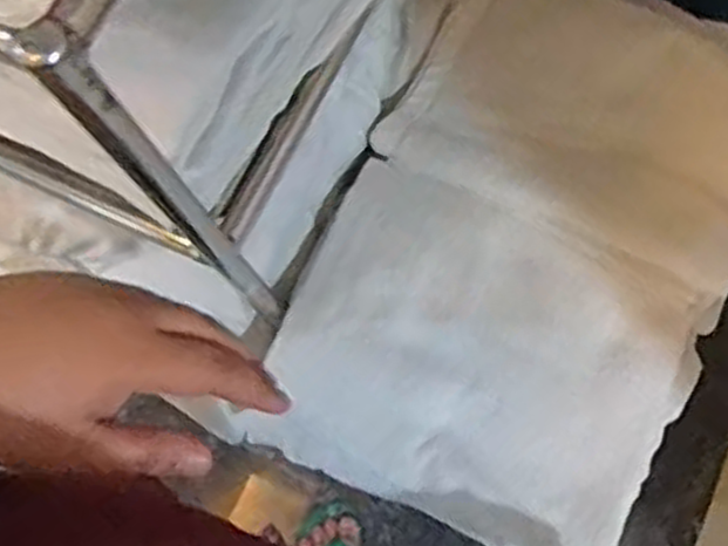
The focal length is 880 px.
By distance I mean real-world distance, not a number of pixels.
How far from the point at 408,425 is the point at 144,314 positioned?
13.32 inches

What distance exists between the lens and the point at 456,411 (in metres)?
0.69

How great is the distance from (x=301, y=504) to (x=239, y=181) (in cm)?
86.9

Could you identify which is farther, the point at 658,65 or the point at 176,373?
the point at 658,65

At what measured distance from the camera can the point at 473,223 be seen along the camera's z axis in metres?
0.73

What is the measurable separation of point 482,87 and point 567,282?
0.651 ft

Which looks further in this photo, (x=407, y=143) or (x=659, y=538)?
(x=659, y=538)

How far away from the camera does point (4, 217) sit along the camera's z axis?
689 millimetres

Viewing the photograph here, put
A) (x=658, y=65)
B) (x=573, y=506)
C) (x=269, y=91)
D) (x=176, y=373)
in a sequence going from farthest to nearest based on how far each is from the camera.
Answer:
(x=658, y=65) → (x=573, y=506) → (x=269, y=91) → (x=176, y=373)

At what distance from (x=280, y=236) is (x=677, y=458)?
82.7cm

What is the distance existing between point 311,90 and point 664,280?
322mm

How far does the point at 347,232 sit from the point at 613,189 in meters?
0.23

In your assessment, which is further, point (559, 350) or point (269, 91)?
point (559, 350)

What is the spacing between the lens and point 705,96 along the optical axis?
74.1 cm

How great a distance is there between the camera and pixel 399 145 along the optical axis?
2.515 feet

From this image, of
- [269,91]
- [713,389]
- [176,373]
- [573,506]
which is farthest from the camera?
[713,389]

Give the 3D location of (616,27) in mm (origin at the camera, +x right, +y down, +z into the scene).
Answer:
(228, -223, 772)

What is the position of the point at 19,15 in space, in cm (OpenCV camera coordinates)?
(-12.3, -9.3, 33.6)

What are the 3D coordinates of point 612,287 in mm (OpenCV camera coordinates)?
(201, 12, 695)

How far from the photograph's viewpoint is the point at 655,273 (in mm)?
698

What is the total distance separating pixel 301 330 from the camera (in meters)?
0.72

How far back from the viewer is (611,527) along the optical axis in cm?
66.1

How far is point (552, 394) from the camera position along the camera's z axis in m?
0.68
